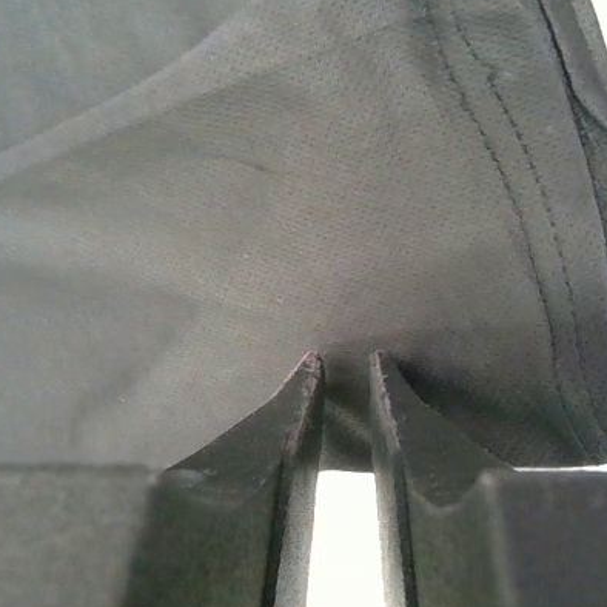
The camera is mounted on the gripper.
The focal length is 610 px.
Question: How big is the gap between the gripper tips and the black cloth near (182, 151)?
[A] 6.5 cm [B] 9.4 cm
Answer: [A]

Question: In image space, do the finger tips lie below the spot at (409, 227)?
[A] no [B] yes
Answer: [B]

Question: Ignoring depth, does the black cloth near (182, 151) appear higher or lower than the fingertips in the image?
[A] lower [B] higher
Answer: [B]

